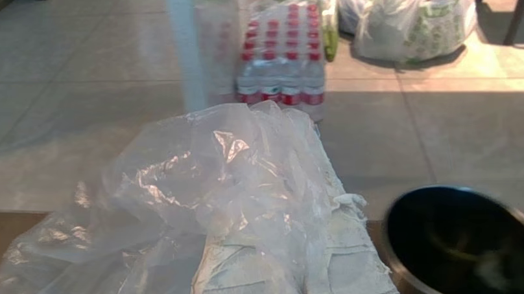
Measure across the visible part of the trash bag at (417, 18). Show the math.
Physical size ≈ 37.8 cm
Endpoints: (361, 18), (476, 18)
Size in the image = 476 - 361 = 115 px
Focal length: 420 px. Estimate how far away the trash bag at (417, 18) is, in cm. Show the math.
Distance = focal length · physical size / size in the image = 420 · 37.8 / 115 = 138.1 cm
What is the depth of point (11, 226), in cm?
99.8
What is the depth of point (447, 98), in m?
1.29
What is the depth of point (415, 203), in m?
0.62
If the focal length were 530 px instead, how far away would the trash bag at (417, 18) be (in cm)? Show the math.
Distance = focal length · physical size / size in the image = 530 · 37.8 / 115 = 174.2 cm
